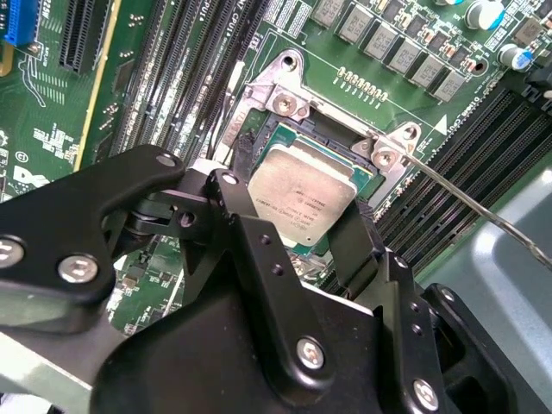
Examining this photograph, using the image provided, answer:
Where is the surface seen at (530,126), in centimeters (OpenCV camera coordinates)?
(10.1, -3.1, 13.4)

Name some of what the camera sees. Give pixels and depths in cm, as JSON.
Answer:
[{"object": "cpu", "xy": [301, 197], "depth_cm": 14.5}]

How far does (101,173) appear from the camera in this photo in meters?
0.085

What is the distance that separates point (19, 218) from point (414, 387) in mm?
85

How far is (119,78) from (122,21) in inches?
0.88

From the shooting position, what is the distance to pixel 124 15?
0.301 feet

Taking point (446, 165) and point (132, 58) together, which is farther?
point (446, 165)

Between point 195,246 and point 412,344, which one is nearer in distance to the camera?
point 412,344

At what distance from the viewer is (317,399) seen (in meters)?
0.061

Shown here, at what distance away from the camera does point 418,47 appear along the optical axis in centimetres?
11.6

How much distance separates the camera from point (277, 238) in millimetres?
88

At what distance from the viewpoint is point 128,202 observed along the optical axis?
0.086 metres

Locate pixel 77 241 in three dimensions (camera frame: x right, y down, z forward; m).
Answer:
(-0.038, 0.007, 0.065)

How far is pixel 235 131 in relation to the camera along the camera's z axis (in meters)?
0.137

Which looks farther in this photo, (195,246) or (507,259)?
(507,259)

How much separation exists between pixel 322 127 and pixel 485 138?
0.220ft

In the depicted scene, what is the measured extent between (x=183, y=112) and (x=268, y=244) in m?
0.075

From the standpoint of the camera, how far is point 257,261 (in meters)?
0.077
